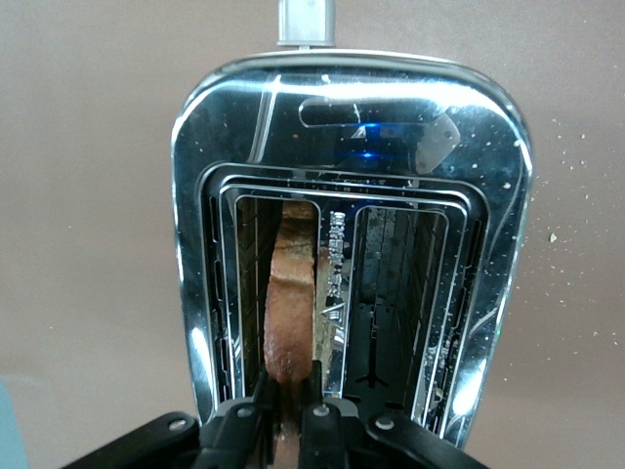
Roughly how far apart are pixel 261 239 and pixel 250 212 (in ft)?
0.060

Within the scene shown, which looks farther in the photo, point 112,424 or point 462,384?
point 112,424

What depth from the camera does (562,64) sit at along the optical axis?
27.8 cm

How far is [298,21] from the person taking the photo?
17.6cm

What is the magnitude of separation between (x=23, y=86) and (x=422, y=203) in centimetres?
38.9

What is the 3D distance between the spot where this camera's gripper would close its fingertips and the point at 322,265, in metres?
0.053

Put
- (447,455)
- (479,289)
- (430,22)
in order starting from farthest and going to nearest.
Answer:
1. (430,22)
2. (479,289)
3. (447,455)

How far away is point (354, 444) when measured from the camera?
10.9 cm

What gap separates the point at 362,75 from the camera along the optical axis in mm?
135

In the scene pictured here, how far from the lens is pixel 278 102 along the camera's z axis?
14.0 centimetres

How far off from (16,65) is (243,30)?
0.709 feet

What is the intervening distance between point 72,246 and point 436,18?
41.3 cm

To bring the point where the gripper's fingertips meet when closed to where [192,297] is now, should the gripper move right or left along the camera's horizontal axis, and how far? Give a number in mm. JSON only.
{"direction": "left", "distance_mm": 48}

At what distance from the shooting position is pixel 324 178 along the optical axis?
148mm

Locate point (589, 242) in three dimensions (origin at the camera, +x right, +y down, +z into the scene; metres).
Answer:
(0.236, 0.003, 0.324)

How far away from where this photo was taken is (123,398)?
486mm

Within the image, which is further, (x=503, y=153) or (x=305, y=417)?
(x=503, y=153)

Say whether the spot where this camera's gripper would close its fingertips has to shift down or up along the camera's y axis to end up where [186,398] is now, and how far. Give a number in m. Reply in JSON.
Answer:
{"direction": "down", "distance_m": 0.136}

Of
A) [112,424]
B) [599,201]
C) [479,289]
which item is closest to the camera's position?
[479,289]

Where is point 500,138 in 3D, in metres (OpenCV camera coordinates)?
(0.066, -0.036, 0.134)

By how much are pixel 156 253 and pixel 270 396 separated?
304 millimetres

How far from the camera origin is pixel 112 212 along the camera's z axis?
0.382m

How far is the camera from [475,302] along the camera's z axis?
6.37 inches

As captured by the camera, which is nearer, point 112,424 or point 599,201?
point 599,201

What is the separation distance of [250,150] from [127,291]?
34.0 centimetres

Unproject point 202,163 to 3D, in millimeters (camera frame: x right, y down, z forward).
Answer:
(-46, -31, 154)

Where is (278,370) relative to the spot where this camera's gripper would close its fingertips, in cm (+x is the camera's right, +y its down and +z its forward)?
(-0.3, -1.4, -2.7)
